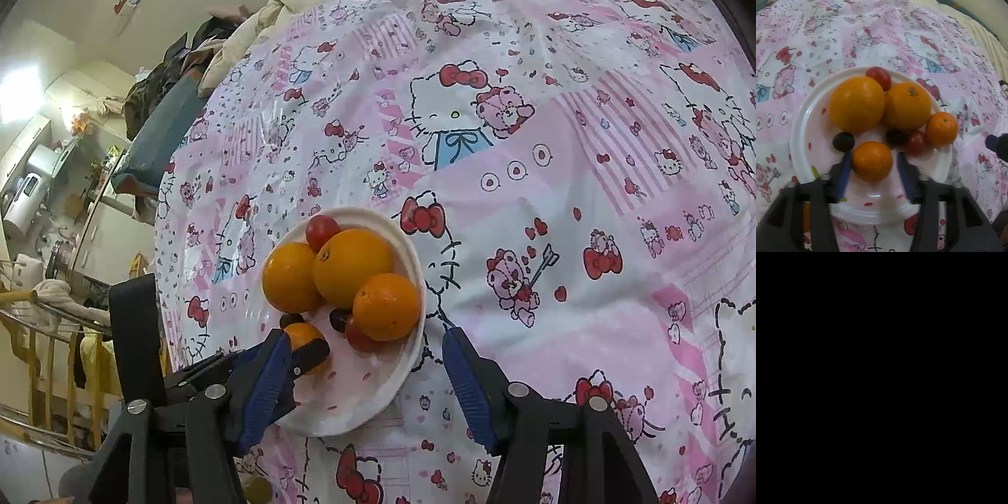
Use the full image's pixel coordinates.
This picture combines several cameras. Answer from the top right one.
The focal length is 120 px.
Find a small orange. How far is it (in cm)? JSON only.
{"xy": [872, 162], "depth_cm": 10.0}
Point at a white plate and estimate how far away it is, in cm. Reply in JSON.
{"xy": [799, 135], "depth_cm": 11.2}
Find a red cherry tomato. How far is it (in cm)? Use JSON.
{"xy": [879, 77], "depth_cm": 13.3}
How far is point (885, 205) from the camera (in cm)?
10.9
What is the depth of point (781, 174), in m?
0.105
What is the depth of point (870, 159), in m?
0.100
